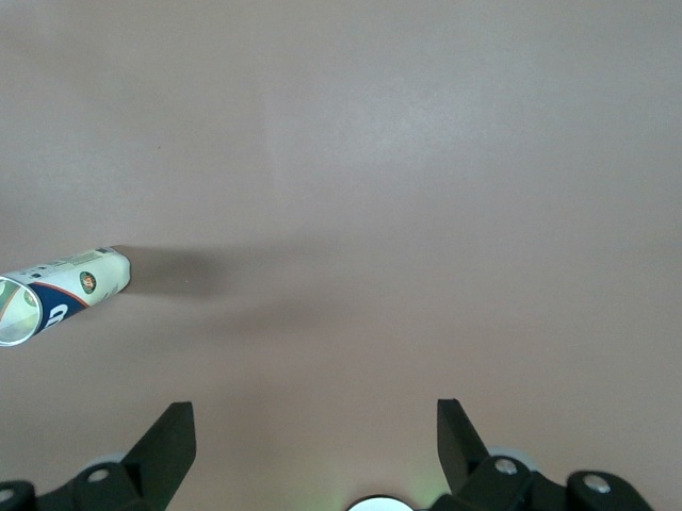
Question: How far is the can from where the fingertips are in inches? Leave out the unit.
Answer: 16.2

